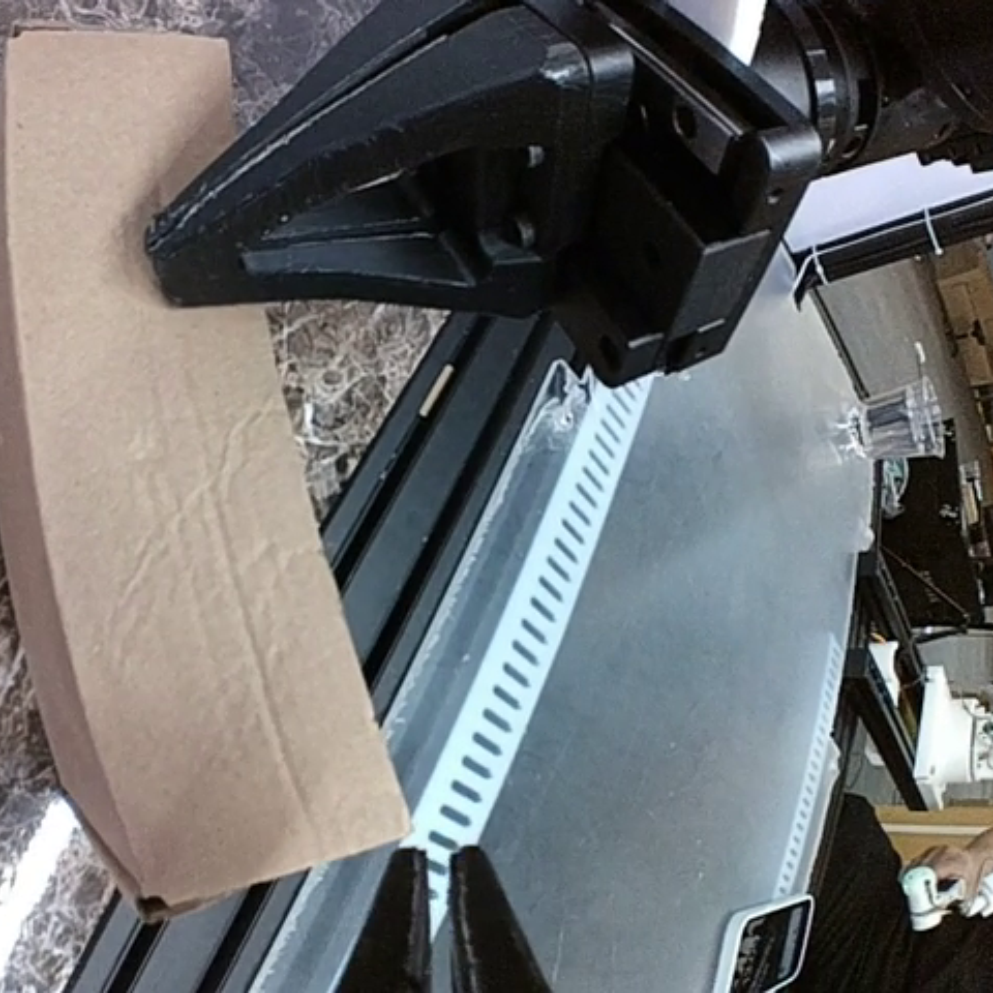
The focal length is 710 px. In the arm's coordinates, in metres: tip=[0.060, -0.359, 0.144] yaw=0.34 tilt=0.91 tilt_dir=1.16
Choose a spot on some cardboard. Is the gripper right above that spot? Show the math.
Cardboard: pixel (216, 743)
Spot straight below the gripper: (316, 827)
Offset right in the picture ≈ -0.016 m
Offset up in the picture ≈ 0.016 m
Picture right, in the arm's axes = (cos(yaw), sin(yaw)) = (cos(0.34), sin(0.34)) = (0.943, 0.333)
Picture up, in the arm's axes = (-sin(yaw), cos(yaw)) = (-0.333, 0.943)
Move = offset right × picture right + offset up × picture up = -0.016 × (0.943, 0.333) + 0.016 × (-0.333, 0.943) = (-0.020, 0.010) m
Goal = tip + move = (0.060, -0.359) + (-0.020, 0.010) = (0.040, -0.349) m
Distance to move = √((-0.020)² + 0.010²) = 0.022 m
Lined up (within 0.02 m)? 0.022 ≥ 0.02, so no
